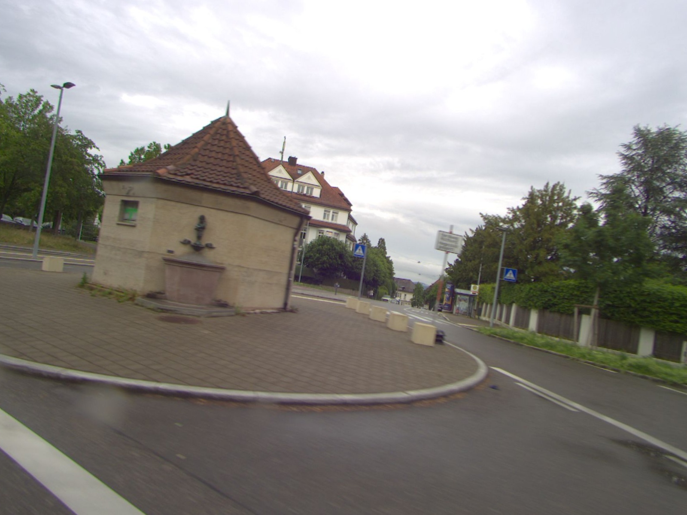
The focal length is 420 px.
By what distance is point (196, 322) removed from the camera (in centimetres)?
762

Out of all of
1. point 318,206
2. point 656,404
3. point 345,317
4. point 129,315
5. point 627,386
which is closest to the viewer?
point 129,315

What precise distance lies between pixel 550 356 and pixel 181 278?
1189 centimetres

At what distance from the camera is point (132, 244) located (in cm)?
949

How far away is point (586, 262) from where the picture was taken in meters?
17.0

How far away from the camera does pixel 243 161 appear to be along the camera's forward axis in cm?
1099

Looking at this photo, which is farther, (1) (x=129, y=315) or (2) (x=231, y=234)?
(2) (x=231, y=234)

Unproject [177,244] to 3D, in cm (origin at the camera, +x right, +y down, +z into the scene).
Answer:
(-365, -26, 932)

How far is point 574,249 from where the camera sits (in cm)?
1700

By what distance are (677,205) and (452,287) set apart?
29.9m

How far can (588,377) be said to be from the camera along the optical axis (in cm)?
1046

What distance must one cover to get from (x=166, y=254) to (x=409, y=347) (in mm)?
5599

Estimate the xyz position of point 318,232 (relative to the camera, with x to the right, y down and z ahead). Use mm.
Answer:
(-3706, -3511, 62249)

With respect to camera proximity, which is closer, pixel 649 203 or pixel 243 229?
pixel 243 229

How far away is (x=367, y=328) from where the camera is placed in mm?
11040

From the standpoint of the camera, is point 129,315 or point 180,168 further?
point 180,168

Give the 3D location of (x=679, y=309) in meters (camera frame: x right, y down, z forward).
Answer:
(14.10, 2.09, 17.63)

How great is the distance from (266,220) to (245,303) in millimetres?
1953

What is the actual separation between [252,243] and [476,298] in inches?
1481

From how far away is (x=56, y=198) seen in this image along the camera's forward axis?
3174cm

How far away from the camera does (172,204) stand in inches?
365

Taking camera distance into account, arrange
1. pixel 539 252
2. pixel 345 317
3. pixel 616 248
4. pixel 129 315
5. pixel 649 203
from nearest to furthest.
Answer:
pixel 129 315 → pixel 345 317 → pixel 616 248 → pixel 539 252 → pixel 649 203

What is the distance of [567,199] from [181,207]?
22991 millimetres
